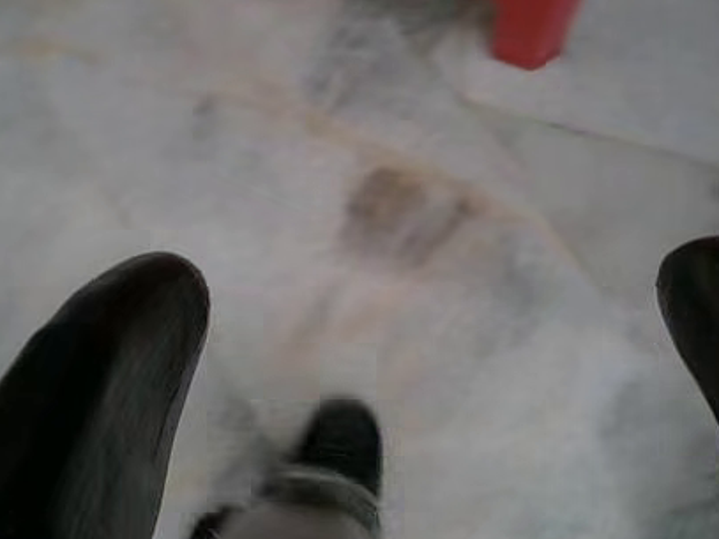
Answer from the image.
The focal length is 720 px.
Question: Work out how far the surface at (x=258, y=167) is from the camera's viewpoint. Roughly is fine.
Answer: about 661 mm

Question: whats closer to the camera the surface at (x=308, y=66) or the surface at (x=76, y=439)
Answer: the surface at (x=76, y=439)

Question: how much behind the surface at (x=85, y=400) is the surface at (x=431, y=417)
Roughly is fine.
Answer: about 567 mm

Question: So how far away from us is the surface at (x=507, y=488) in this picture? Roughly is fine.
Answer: about 622 mm

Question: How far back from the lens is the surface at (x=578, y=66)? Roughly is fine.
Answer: about 656 mm

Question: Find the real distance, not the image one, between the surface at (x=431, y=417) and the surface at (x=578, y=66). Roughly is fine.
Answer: about 344 mm

